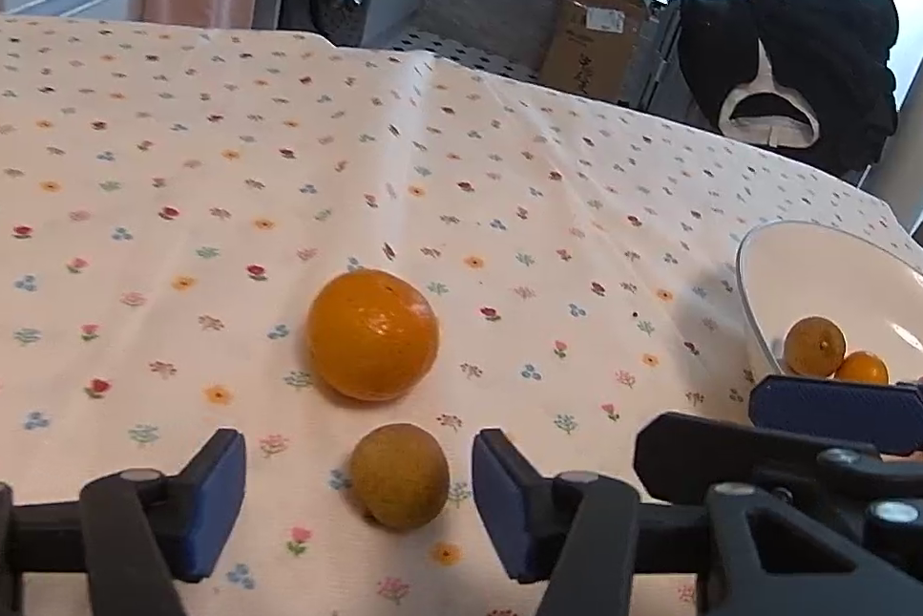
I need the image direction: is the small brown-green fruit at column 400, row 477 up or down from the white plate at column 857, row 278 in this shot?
down
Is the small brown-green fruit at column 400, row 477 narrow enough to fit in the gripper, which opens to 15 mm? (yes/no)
no
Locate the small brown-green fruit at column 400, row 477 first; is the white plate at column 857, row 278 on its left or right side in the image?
right
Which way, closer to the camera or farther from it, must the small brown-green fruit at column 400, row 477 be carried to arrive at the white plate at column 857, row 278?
farther
